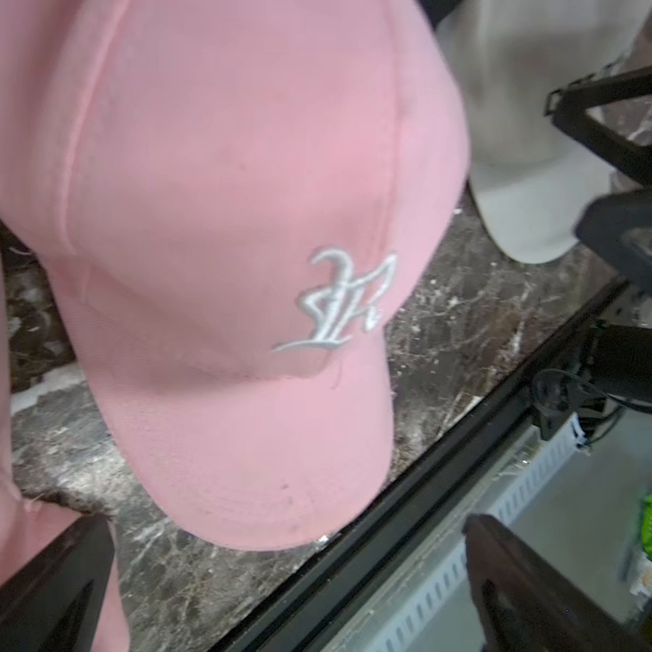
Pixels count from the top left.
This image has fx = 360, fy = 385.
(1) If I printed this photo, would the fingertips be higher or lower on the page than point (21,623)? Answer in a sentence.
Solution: In the photo, the fingertips appear higher than point (21,623).
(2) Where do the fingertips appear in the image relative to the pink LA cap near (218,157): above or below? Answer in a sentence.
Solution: In the image, the fingertips are below the pink LA cap near (218,157).
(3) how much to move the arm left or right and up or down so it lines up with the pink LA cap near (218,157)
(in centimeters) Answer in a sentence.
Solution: To face the pink LA cap near (218,157) head-on, the hand should translate 1.5 centimeters left and 8.2 centimeters up.
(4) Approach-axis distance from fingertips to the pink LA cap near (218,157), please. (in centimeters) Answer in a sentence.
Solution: The approach-axis offset between the TCP and the pink LA cap near (218,157) is 2.7 centimeters.
